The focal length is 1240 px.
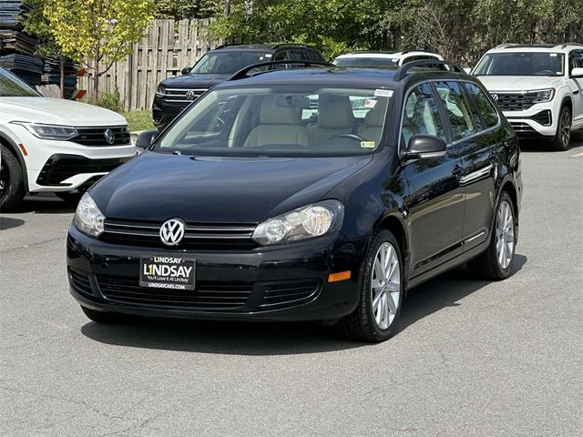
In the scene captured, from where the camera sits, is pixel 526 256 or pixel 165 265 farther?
pixel 526 256

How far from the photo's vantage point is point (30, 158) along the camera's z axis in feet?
42.3

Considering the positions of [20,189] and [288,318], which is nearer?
[288,318]

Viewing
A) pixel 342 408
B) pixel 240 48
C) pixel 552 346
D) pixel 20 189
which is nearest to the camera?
pixel 342 408

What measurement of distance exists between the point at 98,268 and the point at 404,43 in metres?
24.6

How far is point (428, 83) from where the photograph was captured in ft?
28.5

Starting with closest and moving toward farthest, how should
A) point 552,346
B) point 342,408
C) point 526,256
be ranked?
point 342,408, point 552,346, point 526,256

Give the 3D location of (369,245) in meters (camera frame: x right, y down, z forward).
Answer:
(0.44, 0.15, 6.93)

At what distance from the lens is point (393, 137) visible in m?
7.75

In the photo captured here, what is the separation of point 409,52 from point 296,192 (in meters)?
16.2

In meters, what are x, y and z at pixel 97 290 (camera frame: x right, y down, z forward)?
(-1.10, 0.41, 6.99)

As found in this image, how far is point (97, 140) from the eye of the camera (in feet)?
43.6

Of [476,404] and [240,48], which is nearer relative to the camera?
[476,404]

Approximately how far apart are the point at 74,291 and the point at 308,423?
223 centimetres

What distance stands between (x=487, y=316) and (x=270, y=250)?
2028mm

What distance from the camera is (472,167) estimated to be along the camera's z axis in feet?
28.4

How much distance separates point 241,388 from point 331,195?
133cm

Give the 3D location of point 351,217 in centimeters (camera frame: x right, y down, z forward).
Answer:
(33, -1, 686)

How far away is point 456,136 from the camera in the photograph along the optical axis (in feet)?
28.6

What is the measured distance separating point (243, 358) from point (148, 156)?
184 cm

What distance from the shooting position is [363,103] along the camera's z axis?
8.05m

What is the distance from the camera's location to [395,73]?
842cm

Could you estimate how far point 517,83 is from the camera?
2138 cm
